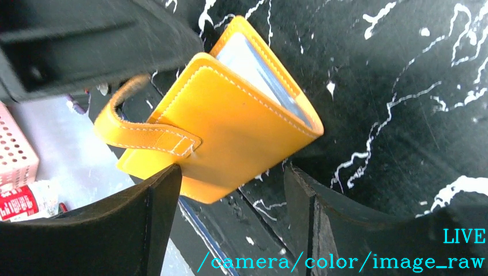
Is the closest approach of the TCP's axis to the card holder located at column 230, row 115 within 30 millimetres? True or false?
False.
